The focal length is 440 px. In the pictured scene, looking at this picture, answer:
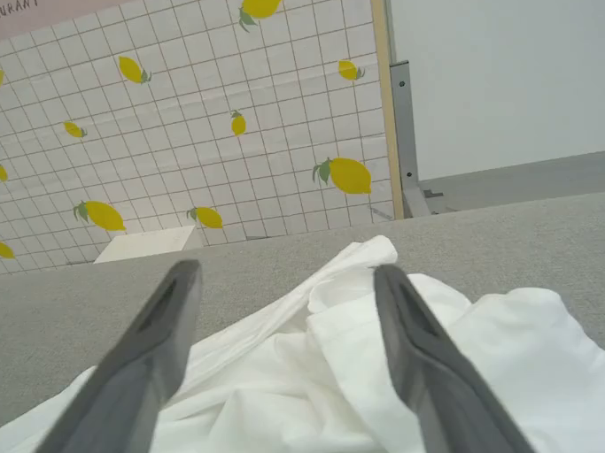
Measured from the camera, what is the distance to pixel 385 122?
2.827 feet

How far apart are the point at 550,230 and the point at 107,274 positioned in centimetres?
41.7

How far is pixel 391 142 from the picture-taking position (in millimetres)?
878

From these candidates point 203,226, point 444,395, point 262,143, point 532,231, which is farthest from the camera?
point 203,226

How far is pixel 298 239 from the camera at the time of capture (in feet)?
1.441

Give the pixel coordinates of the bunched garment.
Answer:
(281, 412)

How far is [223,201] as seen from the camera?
98.5cm

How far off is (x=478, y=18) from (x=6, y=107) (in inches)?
40.17

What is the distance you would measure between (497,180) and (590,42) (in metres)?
0.340

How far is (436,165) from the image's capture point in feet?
3.590

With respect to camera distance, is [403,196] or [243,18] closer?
[243,18]

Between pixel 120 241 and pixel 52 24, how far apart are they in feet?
1.603

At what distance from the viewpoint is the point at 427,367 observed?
80 mm

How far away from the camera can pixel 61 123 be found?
2.995 feet

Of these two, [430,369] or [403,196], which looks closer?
[430,369]

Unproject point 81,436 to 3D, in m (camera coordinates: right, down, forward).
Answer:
(-0.031, 0.030, 0.058)

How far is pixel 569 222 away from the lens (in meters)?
0.374

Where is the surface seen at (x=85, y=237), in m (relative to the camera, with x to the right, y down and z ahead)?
(-0.551, 0.028, 1.070)
